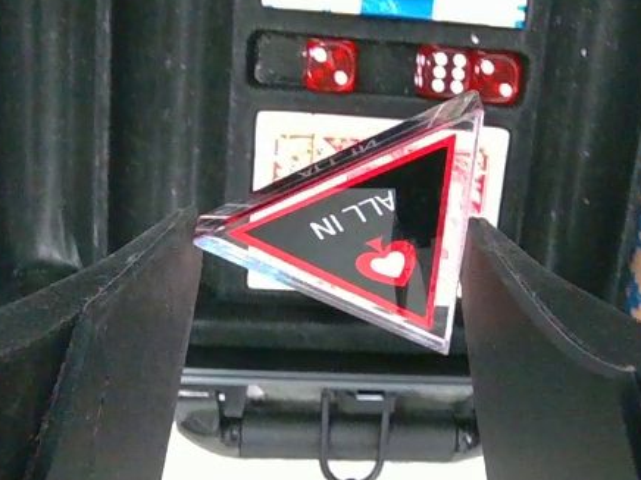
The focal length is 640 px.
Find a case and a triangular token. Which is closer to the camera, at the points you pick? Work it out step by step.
Case: at (71, 19), depth ≈ 22.5 cm
Triangular token: at (349, 231), depth ≈ 14.3 cm
Compare the depths: 14.3 < 22.5
Answer: triangular token
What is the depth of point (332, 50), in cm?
22.1
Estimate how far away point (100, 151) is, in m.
0.218
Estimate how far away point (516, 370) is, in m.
0.096
